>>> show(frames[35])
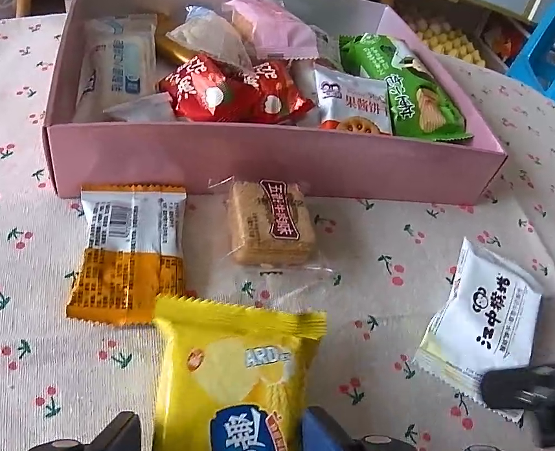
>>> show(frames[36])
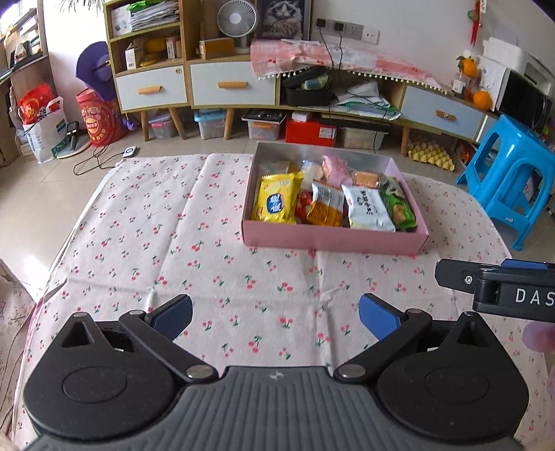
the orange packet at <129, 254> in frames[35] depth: 0.194m.
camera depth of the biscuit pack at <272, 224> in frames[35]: 0.213m.
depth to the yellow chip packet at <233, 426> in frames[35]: 0.144m.
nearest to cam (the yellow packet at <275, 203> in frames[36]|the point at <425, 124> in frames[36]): The yellow packet at <275, 203> in frames[36].
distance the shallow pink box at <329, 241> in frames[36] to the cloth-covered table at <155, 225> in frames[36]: 0.248m.
